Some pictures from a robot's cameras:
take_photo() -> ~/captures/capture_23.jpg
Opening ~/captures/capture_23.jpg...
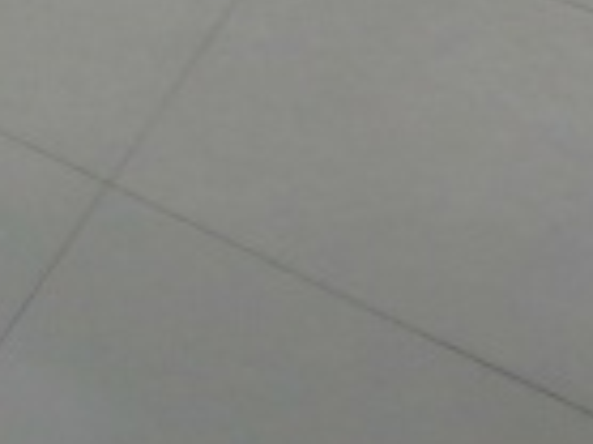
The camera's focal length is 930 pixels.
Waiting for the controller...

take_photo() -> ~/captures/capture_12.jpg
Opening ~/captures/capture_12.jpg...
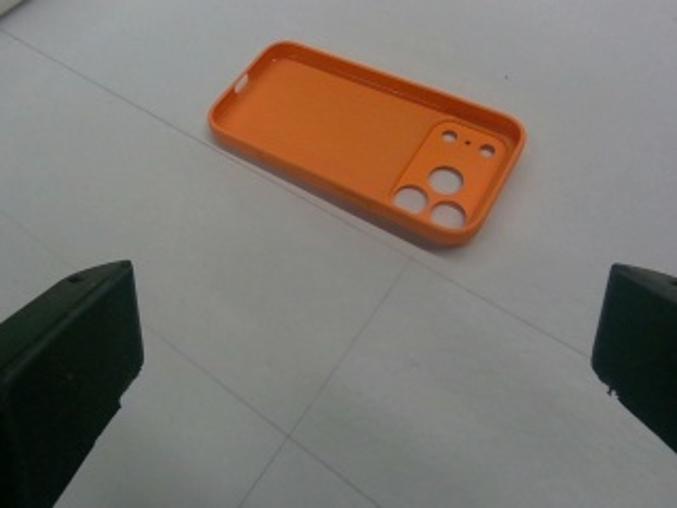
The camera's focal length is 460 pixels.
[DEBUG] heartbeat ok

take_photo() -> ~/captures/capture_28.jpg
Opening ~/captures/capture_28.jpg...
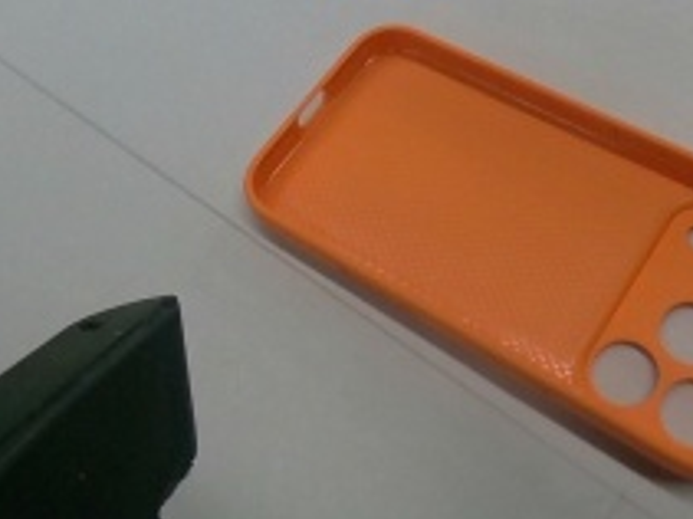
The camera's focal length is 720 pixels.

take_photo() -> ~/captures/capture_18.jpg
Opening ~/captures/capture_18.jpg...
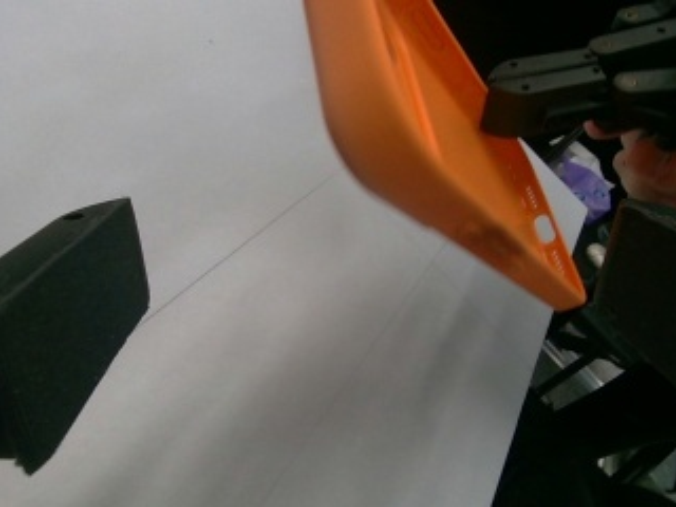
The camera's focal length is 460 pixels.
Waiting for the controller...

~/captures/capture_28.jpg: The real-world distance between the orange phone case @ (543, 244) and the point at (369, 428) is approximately 6.8 centimetres.
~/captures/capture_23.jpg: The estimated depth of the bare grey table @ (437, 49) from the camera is 22.1 centimetres.
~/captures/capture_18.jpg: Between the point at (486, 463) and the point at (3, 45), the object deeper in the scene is the point at (486, 463).
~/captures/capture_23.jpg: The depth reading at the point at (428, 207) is 20.4 centimetres.
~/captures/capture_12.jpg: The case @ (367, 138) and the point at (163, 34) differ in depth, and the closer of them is the case @ (367, 138).
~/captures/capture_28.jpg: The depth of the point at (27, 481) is 6.5 centimetres.
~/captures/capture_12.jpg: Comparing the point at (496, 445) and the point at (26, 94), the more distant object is the point at (26, 94).
